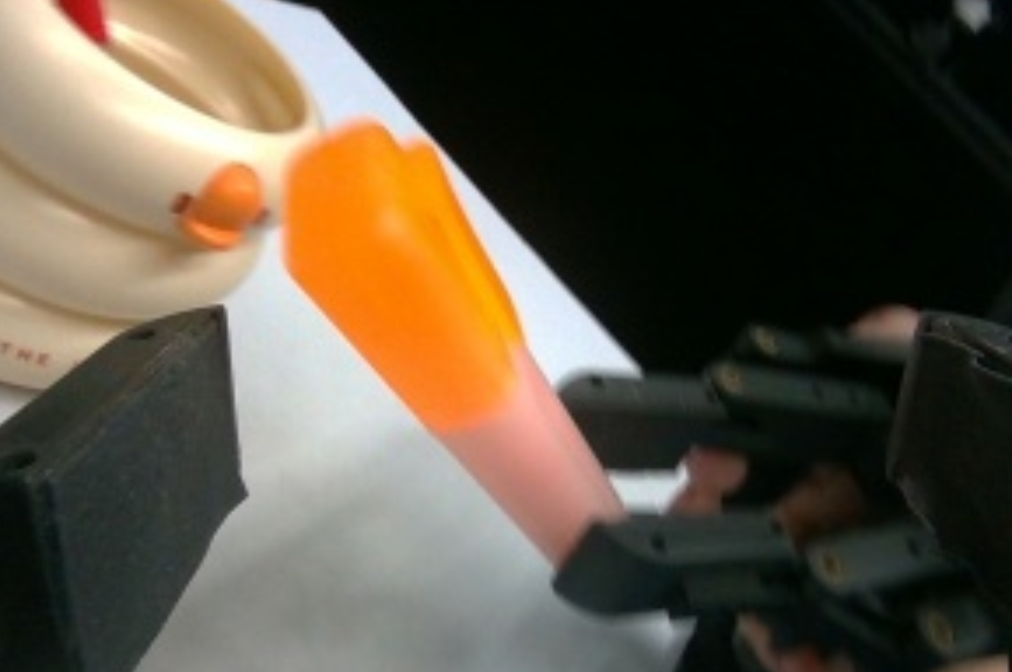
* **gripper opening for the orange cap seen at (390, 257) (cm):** 2.1
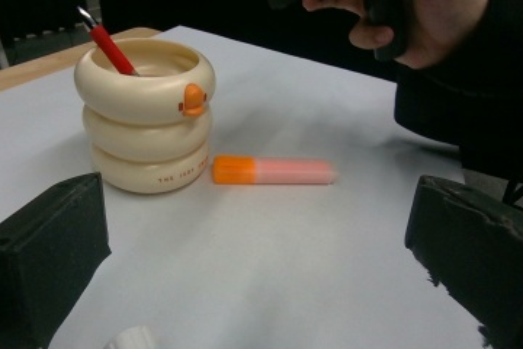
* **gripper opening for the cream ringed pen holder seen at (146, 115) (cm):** 9.5
